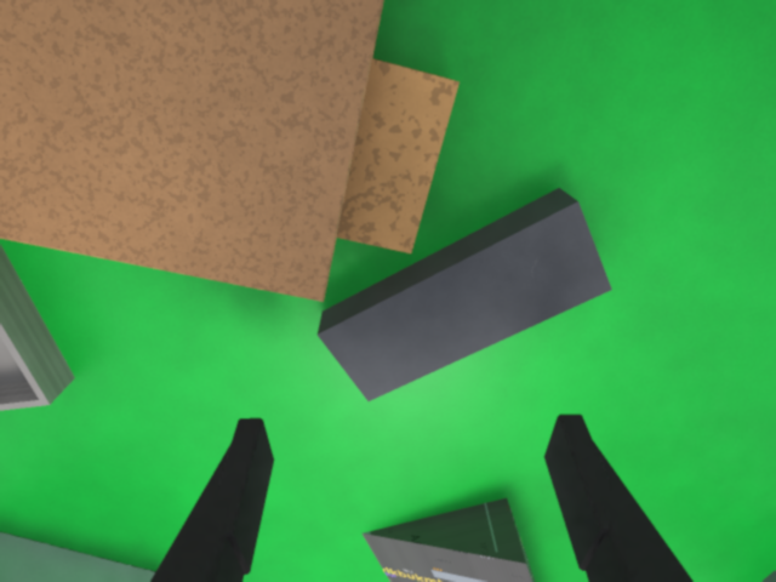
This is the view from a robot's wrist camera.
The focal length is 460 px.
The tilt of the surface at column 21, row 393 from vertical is 0 deg.
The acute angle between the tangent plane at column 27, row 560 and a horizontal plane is 90 deg.
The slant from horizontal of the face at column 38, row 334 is 90 deg.
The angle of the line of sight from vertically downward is 27 deg.
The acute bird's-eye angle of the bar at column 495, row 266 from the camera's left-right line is 30 deg.
